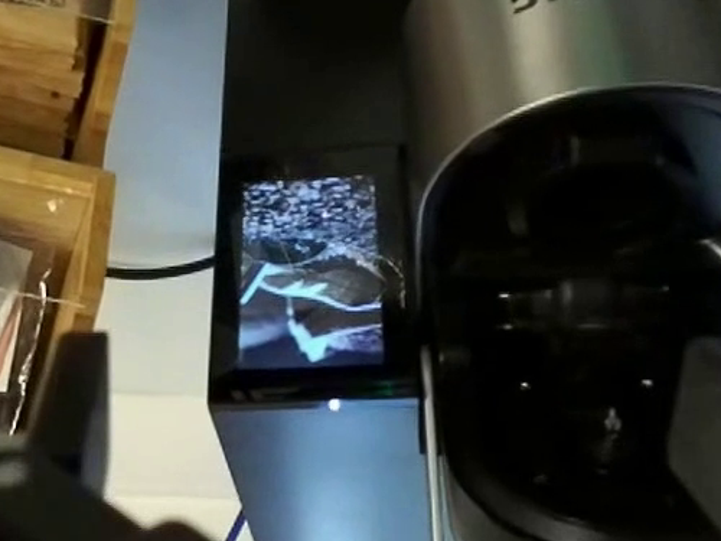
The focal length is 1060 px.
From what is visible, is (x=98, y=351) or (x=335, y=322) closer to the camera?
(x=98, y=351)

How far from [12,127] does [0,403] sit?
0.421ft

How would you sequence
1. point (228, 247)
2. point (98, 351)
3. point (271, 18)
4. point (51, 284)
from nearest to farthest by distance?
point (98, 351)
point (51, 284)
point (228, 247)
point (271, 18)

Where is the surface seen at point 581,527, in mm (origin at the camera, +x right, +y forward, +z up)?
(65, 336, -78)

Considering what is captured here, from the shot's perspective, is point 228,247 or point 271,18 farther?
point 271,18

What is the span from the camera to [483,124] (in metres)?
0.325

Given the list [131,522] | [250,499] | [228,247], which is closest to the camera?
[131,522]

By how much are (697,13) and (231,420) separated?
0.697 feet

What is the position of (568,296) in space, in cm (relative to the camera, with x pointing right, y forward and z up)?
(6.9, 37.5, -0.9)

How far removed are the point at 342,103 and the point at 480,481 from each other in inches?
7.66

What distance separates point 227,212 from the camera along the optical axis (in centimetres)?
44.0

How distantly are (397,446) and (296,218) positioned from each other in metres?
0.100

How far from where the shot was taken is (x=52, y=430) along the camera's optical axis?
0.123 meters

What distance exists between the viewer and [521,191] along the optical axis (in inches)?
13.79

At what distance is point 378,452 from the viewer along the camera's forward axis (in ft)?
1.398

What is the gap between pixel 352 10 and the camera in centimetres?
51.2

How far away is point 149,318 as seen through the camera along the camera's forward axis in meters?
0.880

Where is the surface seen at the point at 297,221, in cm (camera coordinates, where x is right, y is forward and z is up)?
(-2.6, 43.4, 2.0)

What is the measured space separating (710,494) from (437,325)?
0.224 m

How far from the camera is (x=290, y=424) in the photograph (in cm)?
40.6

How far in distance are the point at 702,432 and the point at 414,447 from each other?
0.269 metres

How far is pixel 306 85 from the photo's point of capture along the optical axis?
1.585ft
